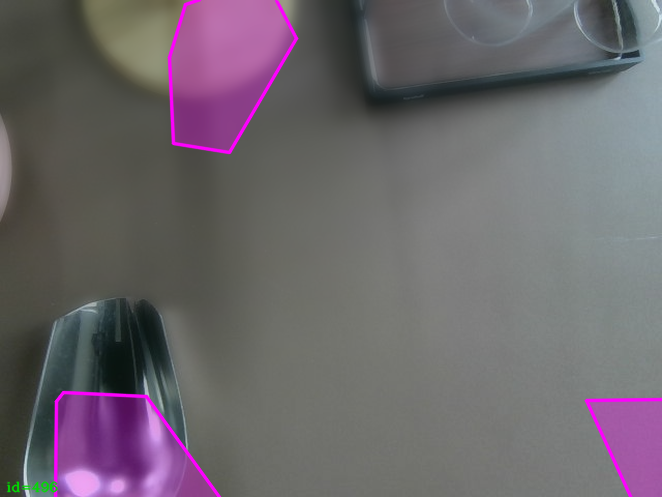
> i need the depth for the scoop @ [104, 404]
11.8 inches.
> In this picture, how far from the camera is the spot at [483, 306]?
13.8 inches.
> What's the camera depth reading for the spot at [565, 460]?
13.6 inches.
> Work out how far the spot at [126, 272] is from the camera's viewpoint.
13.1 inches.
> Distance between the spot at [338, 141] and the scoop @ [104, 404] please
9.3 inches.
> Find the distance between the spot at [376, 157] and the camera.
13.9 inches.
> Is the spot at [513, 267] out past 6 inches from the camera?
Yes.
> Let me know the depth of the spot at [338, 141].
13.8 inches.
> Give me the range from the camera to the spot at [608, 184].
14.3 inches.
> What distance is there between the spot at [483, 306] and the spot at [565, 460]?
5.0 inches.
